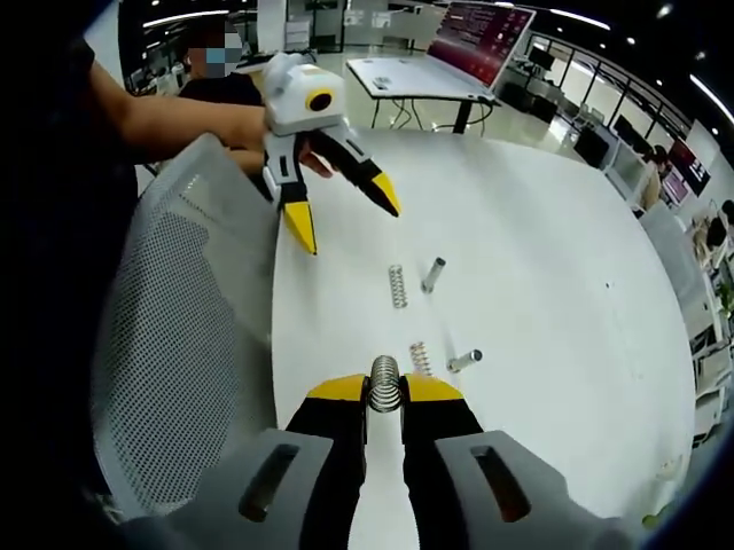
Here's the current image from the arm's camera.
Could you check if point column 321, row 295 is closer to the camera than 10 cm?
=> Nope.
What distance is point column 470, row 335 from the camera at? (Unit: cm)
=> About 26.2 cm.
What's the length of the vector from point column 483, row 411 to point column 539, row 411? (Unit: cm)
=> roughly 8.4 cm
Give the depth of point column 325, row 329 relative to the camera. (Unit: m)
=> Close to 0.258 m.
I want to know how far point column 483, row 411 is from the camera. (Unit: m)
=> It's roughly 0.213 m from the lens.
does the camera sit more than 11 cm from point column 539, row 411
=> Yep.
